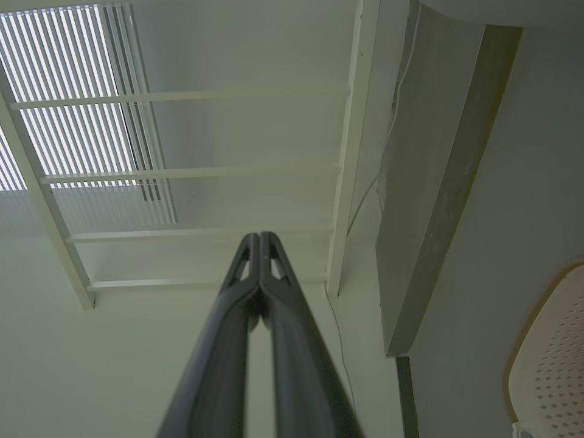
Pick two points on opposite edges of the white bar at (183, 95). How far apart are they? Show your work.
Real size: about 81.2 cm
Edges: (9, 104), (349, 88)
Size in the image = sqrt((349 - 9)^2 + (104 - 88)^2) = 340 px
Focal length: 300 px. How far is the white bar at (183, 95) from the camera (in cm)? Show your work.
Distance = focal length * real size / size in the image = 300 * 81.2 / 340 = 71.6 cm
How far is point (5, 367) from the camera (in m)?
0.972
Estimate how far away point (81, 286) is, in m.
0.981
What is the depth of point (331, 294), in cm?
101.6
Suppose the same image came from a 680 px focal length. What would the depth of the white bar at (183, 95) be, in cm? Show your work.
Distance = focal length * real size / size in the image = 680 * 81.2 / 340 = 162.4 cm
